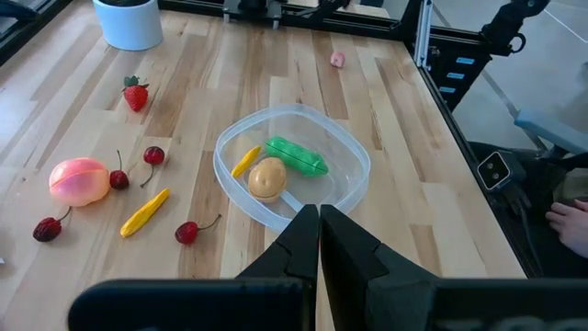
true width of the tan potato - 0.05m.
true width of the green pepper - 0.03m.
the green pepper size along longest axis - 0.09m.
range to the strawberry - 0.42m.
